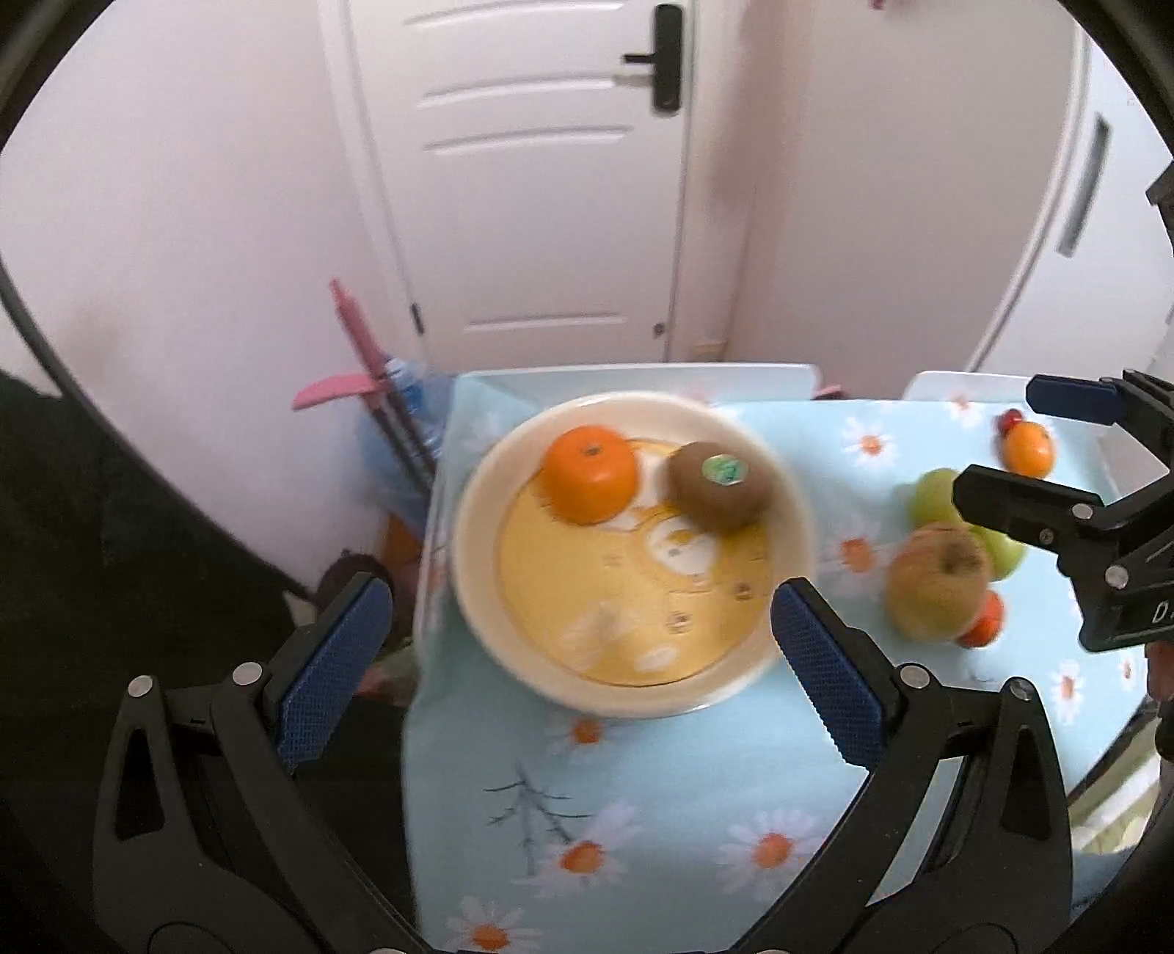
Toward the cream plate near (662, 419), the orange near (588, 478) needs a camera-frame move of 5 centimetres to the right, 4 centimetres up and 5 centimetres forward.
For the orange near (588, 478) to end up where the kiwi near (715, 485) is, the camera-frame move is 7 centimetres to the right, 0 centimetres down and 0 centimetres back.
